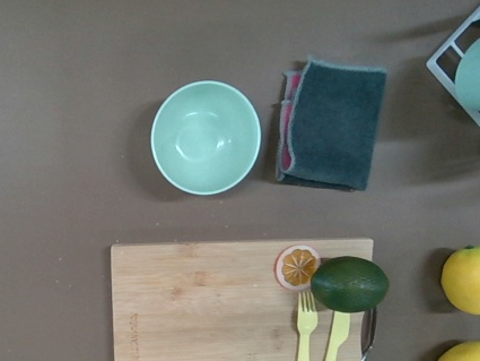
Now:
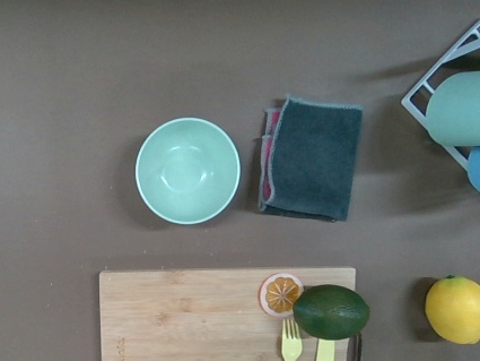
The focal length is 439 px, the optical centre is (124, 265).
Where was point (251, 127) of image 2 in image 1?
[269, 91]
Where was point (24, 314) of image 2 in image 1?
[32, 290]
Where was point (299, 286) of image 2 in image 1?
[316, 258]
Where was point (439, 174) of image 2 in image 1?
[462, 141]
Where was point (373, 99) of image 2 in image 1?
[397, 61]
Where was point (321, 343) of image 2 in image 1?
[336, 316]
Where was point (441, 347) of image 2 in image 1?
[455, 318]
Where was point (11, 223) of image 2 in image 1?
[17, 195]
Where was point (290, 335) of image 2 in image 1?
[306, 308]
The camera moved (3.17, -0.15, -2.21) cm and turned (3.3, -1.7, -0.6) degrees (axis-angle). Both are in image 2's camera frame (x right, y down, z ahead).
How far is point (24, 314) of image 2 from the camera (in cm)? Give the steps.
Match in image 1: (32, 290)
Lens distortion: small
With the camera's turn undone = (32, 290) rotated by (-3.3, 1.7, 0.6) degrees = (45, 314)
Parallax in x = 45 - 24 = 21 px
Pixels from centre = 45 - 124 = -79 px
Depth = (focal length · move right - pixels from centre · move ahead) / parallax = (439 · 3.17 - (-79) · (-2.21)) / 21 = (1391.63 - 174.59) / 21 = 1217.04 / 21 = 58.0 cm
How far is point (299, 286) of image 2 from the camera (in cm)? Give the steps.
Match in image 1: (316, 258)
Lens distortion: small
With the camera's turn undone = (316, 258) rotated by (-3.3, 1.7, 0.6) degrees = (332, 285)
Parallax in x = 332 - 299 = 33 px
Pixels from centre = 332 - 124 = 208 px
Depth = (focal length · move right - pixels from centre · move ahead) / parallax = (439 · 3.17 - 208 · (-2.21)) / 33 = (1391.63 - (-459.68)) / 33 = 1851.31 / 33 = 56.1 cm
